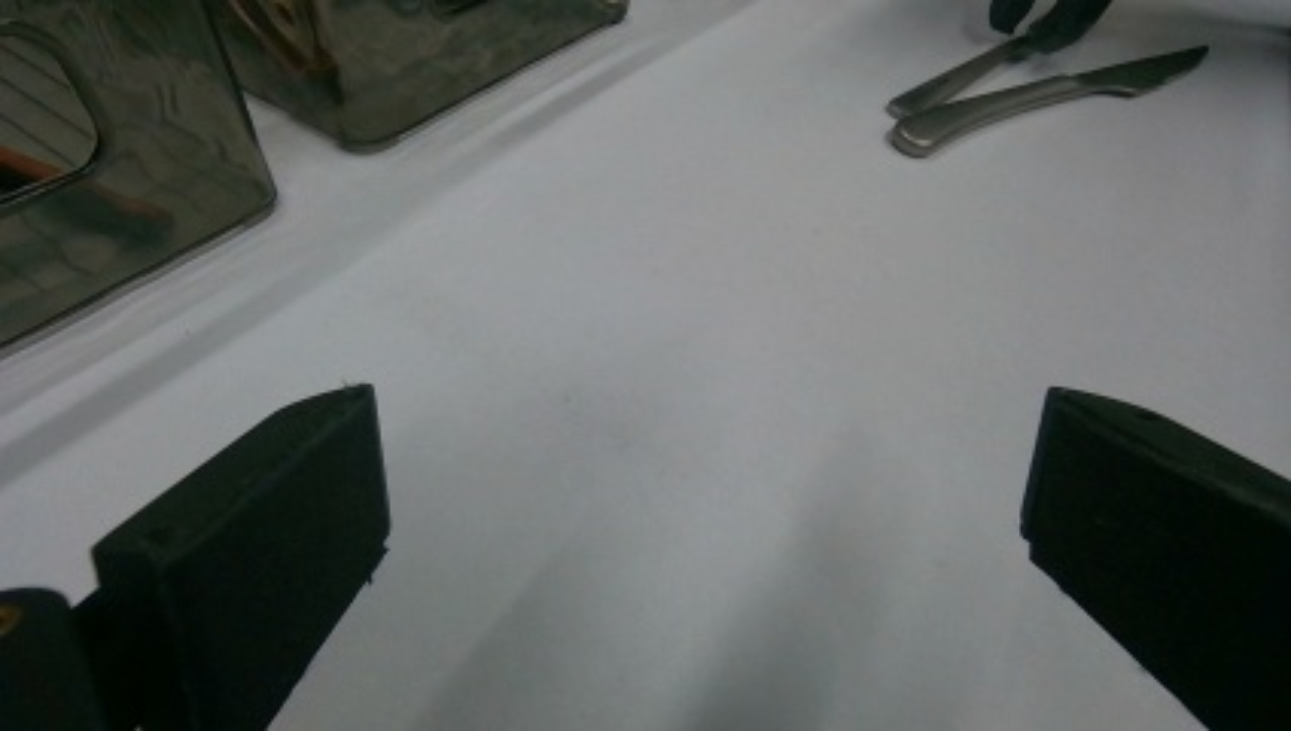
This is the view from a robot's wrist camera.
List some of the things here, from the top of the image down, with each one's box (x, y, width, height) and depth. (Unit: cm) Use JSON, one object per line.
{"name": "transparent gray plastic bin", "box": [0, 0, 274, 347], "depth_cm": 14.6}
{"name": "transparent gray plastic bin", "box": [207, 0, 420, 152], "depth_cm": 18.9}
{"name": "silver table knife", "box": [886, 34, 152, 85], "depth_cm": 27.4}
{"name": "silver table knife", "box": [889, 46, 320, 112], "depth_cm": 24.2}

